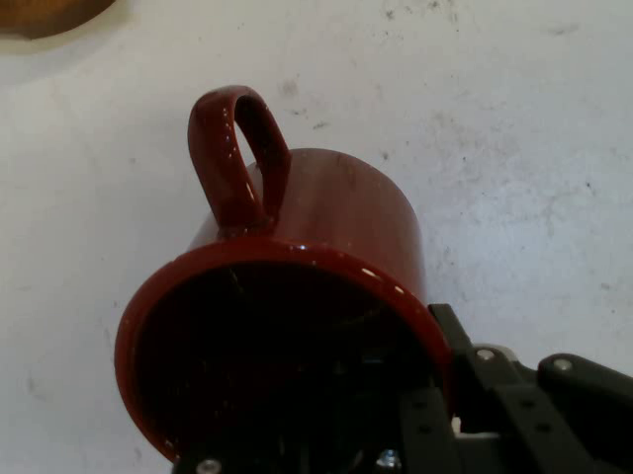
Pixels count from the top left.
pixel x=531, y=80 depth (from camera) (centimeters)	28
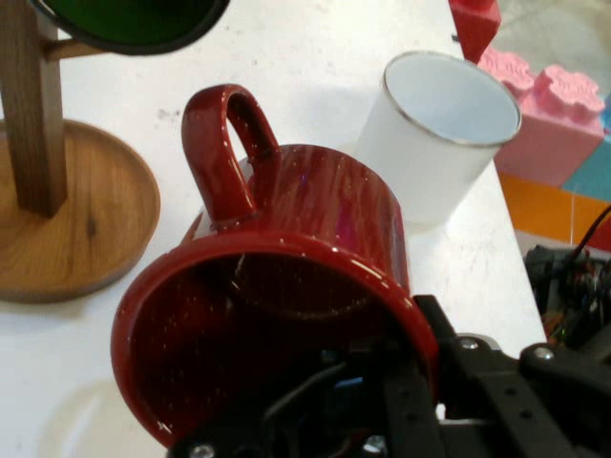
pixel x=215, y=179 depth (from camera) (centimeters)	14
